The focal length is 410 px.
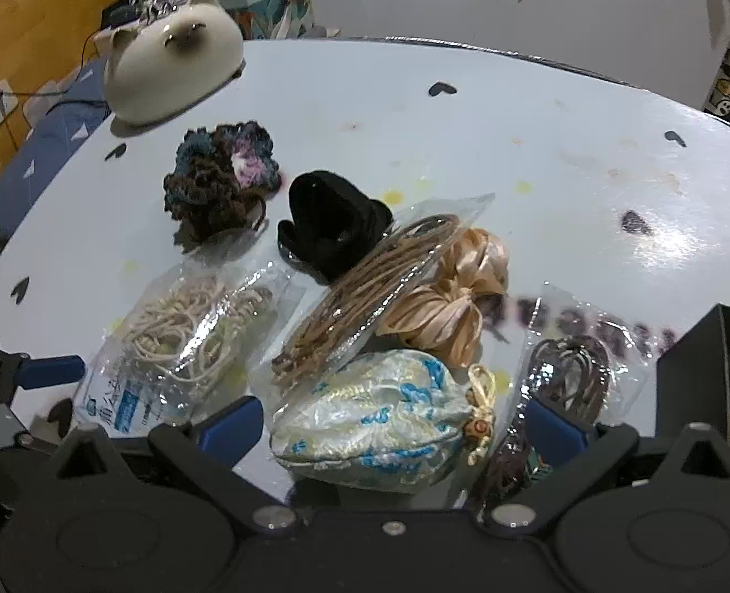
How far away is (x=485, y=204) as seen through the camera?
278 mm

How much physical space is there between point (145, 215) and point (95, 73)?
0.676 m

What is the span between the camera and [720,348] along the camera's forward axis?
0.444ft

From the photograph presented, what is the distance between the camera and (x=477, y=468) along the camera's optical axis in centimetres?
18.6

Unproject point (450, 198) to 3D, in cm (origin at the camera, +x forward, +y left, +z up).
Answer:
(28.5, -6.1, 7.1)

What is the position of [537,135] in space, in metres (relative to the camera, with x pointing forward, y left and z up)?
(0.318, -0.150, 0.143)

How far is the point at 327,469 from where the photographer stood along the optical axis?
0.485 feet

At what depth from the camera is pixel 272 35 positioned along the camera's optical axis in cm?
80.2

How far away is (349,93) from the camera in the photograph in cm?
37.2

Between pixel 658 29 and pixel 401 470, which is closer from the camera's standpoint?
pixel 401 470

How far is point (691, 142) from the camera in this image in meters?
0.311

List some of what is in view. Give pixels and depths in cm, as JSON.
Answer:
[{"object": "black open box", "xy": [718, 356], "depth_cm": 13.6}, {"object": "gold satin scrunchie", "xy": [448, 301], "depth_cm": 20.6}]

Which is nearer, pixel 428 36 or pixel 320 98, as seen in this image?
pixel 320 98

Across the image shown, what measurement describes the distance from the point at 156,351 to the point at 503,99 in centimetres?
36.5

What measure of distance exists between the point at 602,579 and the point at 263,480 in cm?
19.0

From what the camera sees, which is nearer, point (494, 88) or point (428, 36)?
point (494, 88)

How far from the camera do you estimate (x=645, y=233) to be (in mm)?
254

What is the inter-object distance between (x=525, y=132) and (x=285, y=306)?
25.3 cm
